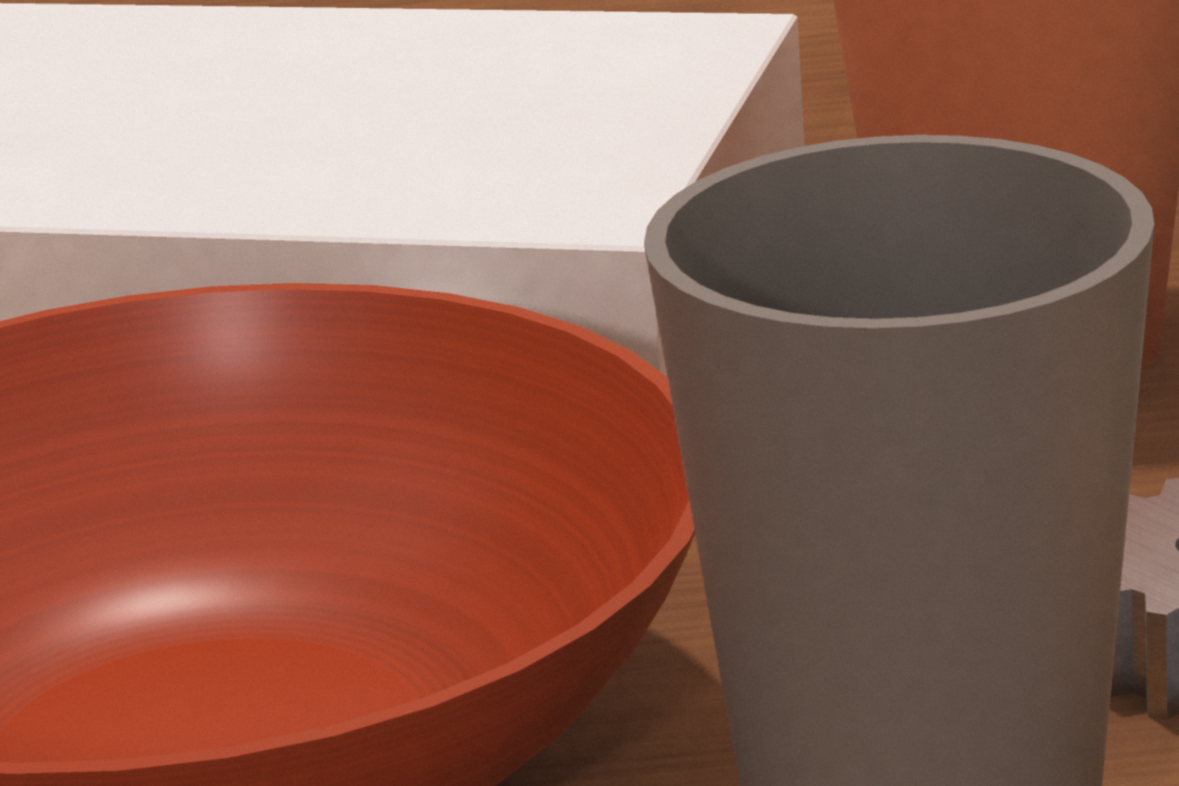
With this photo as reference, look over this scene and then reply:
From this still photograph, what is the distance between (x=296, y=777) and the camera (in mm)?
522

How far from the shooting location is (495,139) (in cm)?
75.6

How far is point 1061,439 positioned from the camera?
0.496 meters

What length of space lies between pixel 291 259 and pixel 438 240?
0.031 metres

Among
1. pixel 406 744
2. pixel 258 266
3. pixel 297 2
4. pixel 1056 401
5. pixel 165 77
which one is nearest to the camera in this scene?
pixel 1056 401

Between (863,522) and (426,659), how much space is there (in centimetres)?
15.3

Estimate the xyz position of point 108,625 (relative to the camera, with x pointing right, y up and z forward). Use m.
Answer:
(-0.085, -0.041, 0.650)

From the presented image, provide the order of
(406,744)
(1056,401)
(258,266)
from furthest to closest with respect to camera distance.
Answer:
(258,266) > (406,744) > (1056,401)

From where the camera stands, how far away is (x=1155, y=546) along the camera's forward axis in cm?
61.8

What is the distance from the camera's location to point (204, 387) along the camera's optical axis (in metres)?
0.669

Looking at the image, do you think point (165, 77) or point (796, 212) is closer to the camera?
point (796, 212)

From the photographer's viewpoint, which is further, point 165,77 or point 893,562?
point 165,77

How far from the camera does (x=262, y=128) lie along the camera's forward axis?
77.2 cm

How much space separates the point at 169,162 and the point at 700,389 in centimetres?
27.8

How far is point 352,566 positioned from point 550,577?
4.4 centimetres

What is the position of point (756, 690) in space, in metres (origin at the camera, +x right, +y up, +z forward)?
(0.024, -0.042, 0.523)

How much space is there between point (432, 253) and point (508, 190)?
28 mm

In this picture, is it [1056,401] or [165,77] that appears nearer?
[1056,401]

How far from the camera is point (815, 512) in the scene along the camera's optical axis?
1.634ft

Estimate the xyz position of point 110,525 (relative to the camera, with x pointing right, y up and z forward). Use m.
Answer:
(-0.086, -0.024, 0.661)

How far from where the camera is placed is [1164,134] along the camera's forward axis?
2.312ft

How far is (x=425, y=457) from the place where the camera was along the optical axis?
2.155 feet

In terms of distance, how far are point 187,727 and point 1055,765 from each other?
164mm
